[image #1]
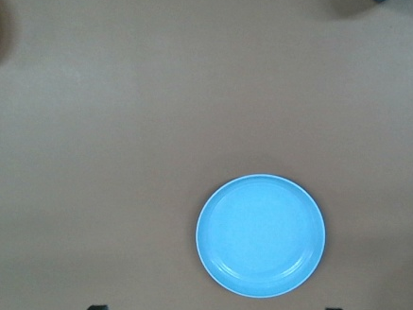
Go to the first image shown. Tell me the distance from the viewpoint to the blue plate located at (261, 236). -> ~22.3 inches.
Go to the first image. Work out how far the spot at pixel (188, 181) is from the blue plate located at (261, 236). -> ~5.6 inches.
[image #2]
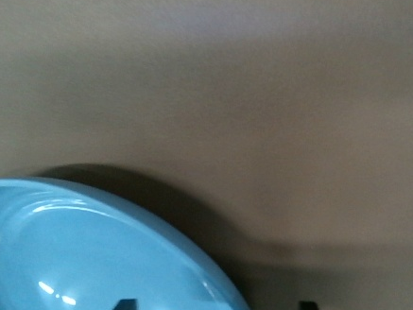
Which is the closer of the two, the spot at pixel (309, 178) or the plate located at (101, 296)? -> The spot at pixel (309, 178).
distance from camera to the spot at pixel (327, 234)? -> ~5.8 inches.
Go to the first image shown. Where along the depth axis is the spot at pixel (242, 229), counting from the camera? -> ~22.3 inches.
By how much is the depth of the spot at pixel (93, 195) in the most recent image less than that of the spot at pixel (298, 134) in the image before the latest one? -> 15.9 inches.
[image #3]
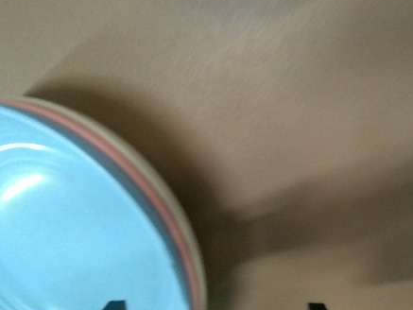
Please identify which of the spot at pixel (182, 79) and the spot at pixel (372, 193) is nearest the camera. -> The spot at pixel (372, 193).
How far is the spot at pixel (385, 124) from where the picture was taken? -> ~5.9 inches.
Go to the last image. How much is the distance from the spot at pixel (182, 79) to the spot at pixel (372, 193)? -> ~4.1 inches.
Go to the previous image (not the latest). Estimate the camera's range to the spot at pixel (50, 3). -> ~5.9 inches.
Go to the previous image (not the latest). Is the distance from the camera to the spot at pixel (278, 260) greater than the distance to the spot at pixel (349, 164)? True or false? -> True.
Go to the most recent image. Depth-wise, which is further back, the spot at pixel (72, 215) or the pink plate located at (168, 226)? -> The spot at pixel (72, 215).
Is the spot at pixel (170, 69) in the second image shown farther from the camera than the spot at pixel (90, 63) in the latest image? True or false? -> False.
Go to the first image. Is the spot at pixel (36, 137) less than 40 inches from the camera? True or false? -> True.
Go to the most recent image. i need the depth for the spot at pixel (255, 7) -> ~6.2 inches.
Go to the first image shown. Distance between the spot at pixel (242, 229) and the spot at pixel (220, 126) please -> ~6.4 inches.
